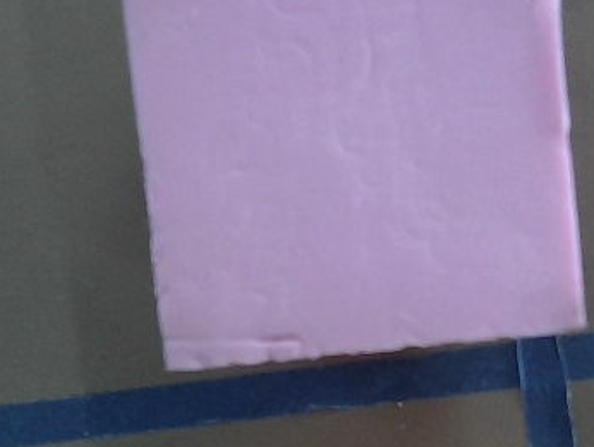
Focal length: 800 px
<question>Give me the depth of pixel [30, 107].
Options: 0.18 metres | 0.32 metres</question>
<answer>0.18 metres</answer>
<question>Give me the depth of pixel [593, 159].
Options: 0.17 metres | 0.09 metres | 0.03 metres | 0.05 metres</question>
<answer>0.17 metres</answer>
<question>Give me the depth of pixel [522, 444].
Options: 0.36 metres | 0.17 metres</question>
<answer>0.17 metres</answer>
